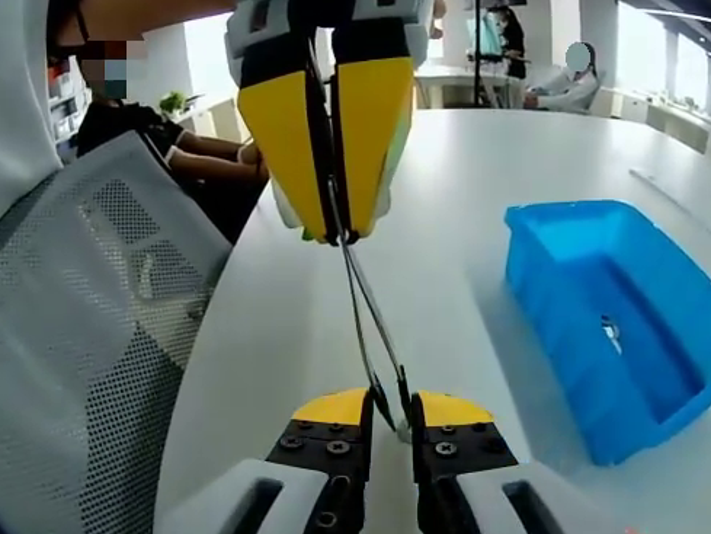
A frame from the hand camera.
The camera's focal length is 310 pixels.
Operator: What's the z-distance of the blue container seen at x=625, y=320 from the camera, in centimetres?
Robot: about 14.7 cm
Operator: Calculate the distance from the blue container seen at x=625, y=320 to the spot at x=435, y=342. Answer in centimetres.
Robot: about 13.7 cm
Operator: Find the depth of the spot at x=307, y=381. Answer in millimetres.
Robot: about 166 mm
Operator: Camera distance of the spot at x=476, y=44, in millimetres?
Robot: about 1408 mm
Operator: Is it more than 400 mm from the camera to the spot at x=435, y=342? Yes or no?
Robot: no
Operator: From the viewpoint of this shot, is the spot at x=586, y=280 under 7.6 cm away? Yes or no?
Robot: no
